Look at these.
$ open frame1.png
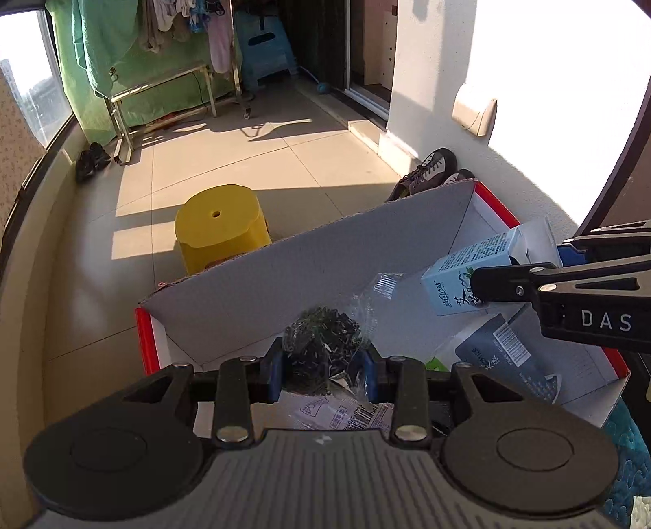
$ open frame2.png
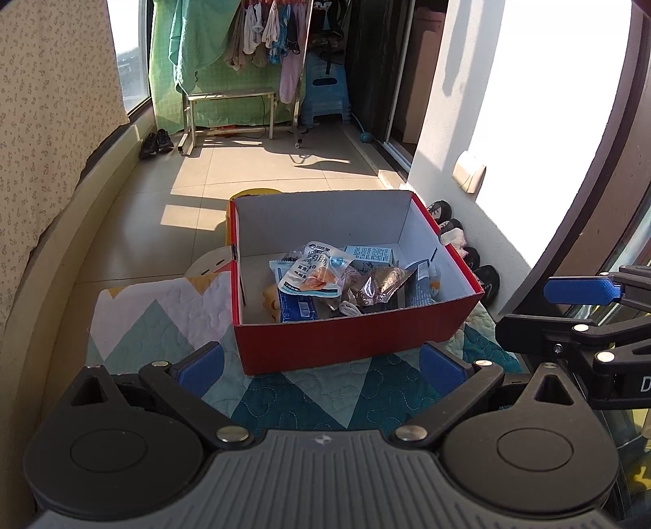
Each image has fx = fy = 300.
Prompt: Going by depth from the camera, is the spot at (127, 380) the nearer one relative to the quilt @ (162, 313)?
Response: yes

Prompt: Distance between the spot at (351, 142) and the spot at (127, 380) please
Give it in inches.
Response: Somewhere around 77.8 in.

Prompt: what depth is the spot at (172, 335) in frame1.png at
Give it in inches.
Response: Close to 7.9 in.

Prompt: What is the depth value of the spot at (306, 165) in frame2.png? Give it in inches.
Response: 61.4 in.

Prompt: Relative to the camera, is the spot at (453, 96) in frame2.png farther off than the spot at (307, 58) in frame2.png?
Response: no

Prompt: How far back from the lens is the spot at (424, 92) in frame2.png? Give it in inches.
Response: Roughly 60.8 in.

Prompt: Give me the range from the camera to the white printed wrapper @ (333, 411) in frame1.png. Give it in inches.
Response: About 7.0 in from the camera.

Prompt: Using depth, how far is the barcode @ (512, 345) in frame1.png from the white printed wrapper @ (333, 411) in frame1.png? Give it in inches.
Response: It comes to 5.2 in.

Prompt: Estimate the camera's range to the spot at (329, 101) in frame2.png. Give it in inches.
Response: About 74.2 in from the camera.

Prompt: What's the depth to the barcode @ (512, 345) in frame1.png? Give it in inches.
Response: Around 7.2 in.

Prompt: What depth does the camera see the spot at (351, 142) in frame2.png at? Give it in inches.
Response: It's 72.4 in away.

